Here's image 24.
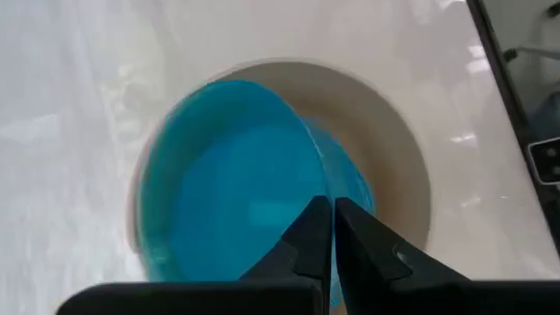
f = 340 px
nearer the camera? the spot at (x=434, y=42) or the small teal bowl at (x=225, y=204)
The small teal bowl at (x=225, y=204)
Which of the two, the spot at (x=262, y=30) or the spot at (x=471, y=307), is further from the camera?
The spot at (x=262, y=30)
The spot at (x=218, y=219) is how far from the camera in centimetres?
14.5 cm
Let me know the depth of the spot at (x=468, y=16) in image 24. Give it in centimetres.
34.2 cm
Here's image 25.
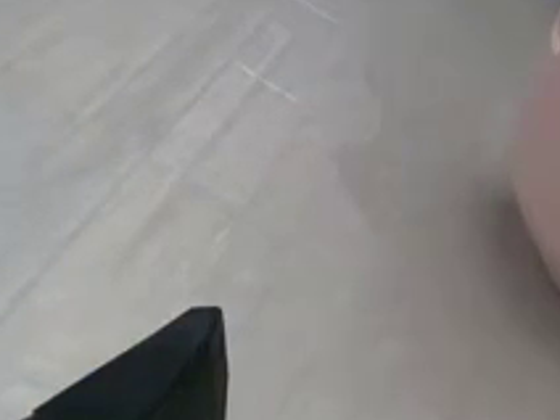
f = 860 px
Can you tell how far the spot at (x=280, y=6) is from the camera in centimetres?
41.1 cm
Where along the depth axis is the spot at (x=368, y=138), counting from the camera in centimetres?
36.2 cm
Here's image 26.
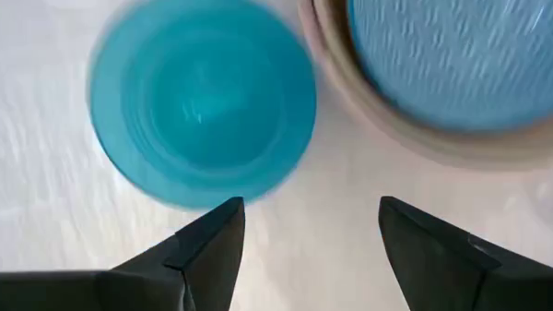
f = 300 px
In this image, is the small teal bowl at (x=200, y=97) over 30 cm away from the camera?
No
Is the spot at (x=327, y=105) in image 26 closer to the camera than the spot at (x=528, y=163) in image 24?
Yes
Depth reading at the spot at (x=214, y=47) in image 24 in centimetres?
29.3 cm
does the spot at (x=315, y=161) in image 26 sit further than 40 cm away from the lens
No
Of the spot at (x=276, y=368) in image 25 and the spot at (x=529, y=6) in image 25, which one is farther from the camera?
The spot at (x=529, y=6) in image 25
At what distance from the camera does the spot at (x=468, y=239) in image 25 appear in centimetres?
34.8 cm
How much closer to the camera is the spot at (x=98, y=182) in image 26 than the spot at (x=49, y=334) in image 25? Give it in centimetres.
5.5 cm
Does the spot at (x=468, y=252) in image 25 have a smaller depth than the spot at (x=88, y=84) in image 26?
No
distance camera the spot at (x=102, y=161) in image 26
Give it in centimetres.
17.7 cm
